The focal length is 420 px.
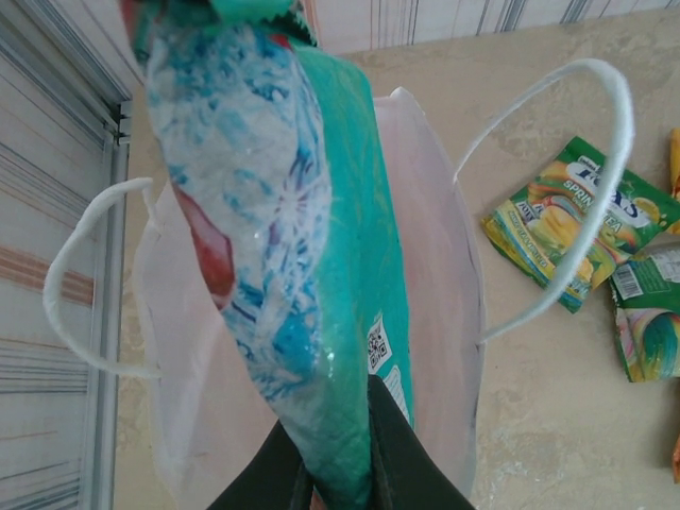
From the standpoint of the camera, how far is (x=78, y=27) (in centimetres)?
47.0

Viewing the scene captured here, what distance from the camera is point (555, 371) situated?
1.351ft

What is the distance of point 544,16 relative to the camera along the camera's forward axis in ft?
1.75

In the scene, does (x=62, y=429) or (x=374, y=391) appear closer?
(x=374, y=391)

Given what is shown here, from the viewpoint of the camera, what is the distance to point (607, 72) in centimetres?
51.4

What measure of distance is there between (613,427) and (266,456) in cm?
45.1

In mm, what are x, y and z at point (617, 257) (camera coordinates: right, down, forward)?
(284, 5, 413)

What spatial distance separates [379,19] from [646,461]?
21.72 inches

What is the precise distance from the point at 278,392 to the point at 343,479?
2.0 cm

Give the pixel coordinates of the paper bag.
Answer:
[436,244]

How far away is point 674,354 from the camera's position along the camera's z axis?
1.250 ft

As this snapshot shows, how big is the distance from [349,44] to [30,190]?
41.5cm

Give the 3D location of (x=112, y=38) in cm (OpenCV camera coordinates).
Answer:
(-26.7, -25.5, 49.0)

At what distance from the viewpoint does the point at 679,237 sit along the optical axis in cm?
44.3

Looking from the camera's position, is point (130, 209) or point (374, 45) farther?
point (374, 45)

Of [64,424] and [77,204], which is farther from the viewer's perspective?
[77,204]

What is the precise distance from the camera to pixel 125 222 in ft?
1.64

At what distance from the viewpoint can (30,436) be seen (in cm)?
40.0

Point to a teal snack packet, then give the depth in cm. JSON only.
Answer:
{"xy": [320, 267], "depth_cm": 5.6}
